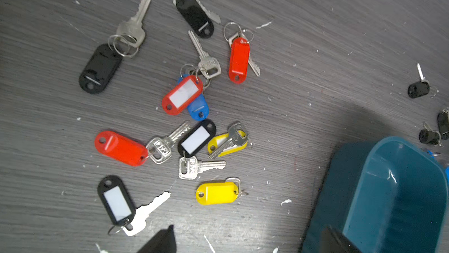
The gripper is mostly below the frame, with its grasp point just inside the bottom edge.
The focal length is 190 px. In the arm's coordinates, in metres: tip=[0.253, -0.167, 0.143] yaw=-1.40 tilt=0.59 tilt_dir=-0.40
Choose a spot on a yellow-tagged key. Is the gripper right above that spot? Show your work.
Yellow-tagged key: at (212, 192)
Where the gripper would land: (205, 184)
Offset right in the image ≈ 0.006 m
Offset up in the image ≈ -0.010 m
Image right, in the arm's axes = (cos(yaw), sin(yaw)) = (cos(-1.40), sin(-1.40)) = (0.170, -0.985)
Image up, in the arm's axes = (-sin(yaw), cos(yaw)) = (0.985, 0.170)
Move = offset right × image right + offset up × image up = 0.006 × (0.170, -0.985) + (-0.010) × (0.985, 0.170) = (-0.009, -0.008) m
New position = tip + move = (0.253, -0.167) + (-0.009, -0.008) = (0.244, -0.175) m
Length of the move = √((-0.009)² + (-0.008)²) = 0.012 m
Lined up (within 0.02 m)? 0.012 < 0.02, so yes
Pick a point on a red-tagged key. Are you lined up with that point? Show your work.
Red-tagged key: at (117, 146)
Where the gripper would land: (205, 184)
Offset right in the image ≈ -0.086 m
Offset up in the image ≈ 0.040 m
Image right, in the arm's axes = (cos(yaw), sin(yaw)) = (cos(-1.40), sin(-1.40)) = (0.170, -0.985)
Image up, in the arm's axes = (-sin(yaw), cos(yaw)) = (0.985, 0.170)
Move = offset right × image right + offset up × image up = -0.086 × (0.170, -0.985) + 0.040 × (0.985, 0.170) = (0.025, 0.092) m
New position = tip + move = (0.253, -0.167) + (0.025, 0.092) = (0.278, -0.075) m
Length of the move = √(0.025² + 0.092²) = 0.095 m
Lined up (within 0.02 m)? 0.095 ≥ 0.02, so no
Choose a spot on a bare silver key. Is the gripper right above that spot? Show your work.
Bare silver key: at (159, 146)
Where the gripper would land: (205, 184)
Offset right in the image ≈ -0.049 m
Offset up in the image ≈ 0.040 m
Image right, in the arm's axes = (cos(yaw), sin(yaw)) = (cos(-1.40), sin(-1.40)) = (0.170, -0.985)
Image up, in the arm's axes = (-sin(yaw), cos(yaw)) = (0.985, 0.170)
Move = offset right × image right + offset up × image up = -0.049 × (0.170, -0.985) + 0.040 × (0.985, 0.170) = (0.031, 0.055) m
New position = tip + move = (0.253, -0.167) + (0.031, 0.055) = (0.284, -0.112) m
Length of the move = √(0.031² + 0.055²) = 0.063 m
Lined up (within 0.02 m)? 0.063 ≥ 0.02, so no
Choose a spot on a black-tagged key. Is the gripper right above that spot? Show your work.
Black-tagged key: at (104, 62)
Where the gripper would land: (205, 184)
Offset right in the image ≈ -0.097 m
Offset up in the image ≈ 0.116 m
Image right, in the arm's axes = (cos(yaw), sin(yaw)) = (cos(-1.40), sin(-1.40)) = (0.170, -0.985)
Image up, in the arm's axes = (-sin(yaw), cos(yaw)) = (0.985, 0.170)
Move = offset right × image right + offset up × image up = -0.097 × (0.170, -0.985) + 0.116 × (0.985, 0.170) = (0.098, 0.115) m
New position = tip + move = (0.253, -0.167) + (0.098, 0.115) = (0.351, -0.052) m
Length of the move = √(0.098² + 0.115²) = 0.151 m
Lined up (within 0.02 m)? 0.151 ≥ 0.02, so no
